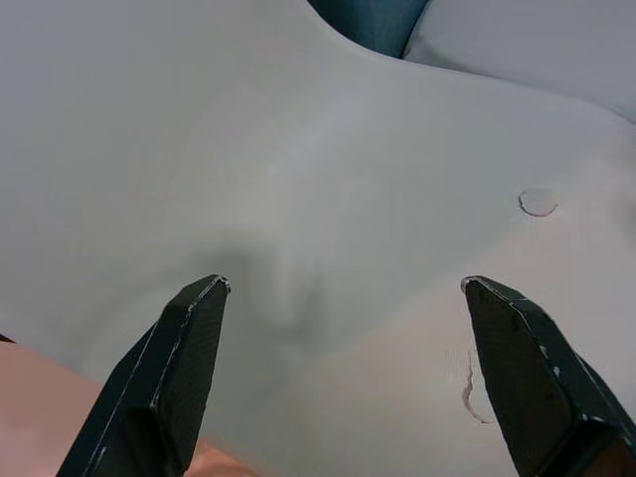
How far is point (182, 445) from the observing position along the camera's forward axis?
77 millimetres

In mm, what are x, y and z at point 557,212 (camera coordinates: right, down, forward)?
(217, -23, 370)

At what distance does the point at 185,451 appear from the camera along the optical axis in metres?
0.078

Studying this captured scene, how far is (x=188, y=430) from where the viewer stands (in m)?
0.080

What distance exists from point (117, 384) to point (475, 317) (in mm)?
85

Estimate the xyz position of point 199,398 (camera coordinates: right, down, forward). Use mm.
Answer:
(-26, 35, 87)

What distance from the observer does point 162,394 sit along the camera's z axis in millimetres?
70

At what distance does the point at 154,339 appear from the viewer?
79 mm

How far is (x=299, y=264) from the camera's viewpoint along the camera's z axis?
14.02 inches

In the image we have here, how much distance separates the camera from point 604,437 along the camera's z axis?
0.214ft

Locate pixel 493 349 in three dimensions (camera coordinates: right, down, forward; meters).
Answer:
(0.041, 0.027, 0.097)

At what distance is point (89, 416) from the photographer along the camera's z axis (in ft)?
0.213

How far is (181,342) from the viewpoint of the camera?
79 millimetres

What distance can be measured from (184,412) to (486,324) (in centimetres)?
7.2
